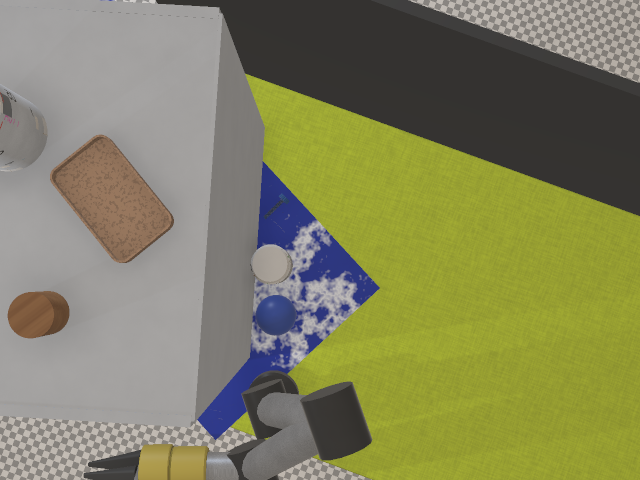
From where this photo was taken, how far away is the ball at pixel x=275, y=315?

114.0 centimeters

What depth does the camera see the cylinder at pixel x=38, y=314 at?

63.7 centimeters

Could you estimate how far the jar at pixel x=271, y=264 is from the camera?

109.9 centimeters

How far does the camera sit from the tray at pixel x=111, y=199?

67.9 centimeters

Work out how far point x=163, y=76 is from the camera's viewpoint.

68.8 centimeters

Next: point x=275, y=53 or point x=18, y=433, which is closer to the camera?

point x=275, y=53

How much distance separates the camera from point x=169, y=293?

67.8 centimeters

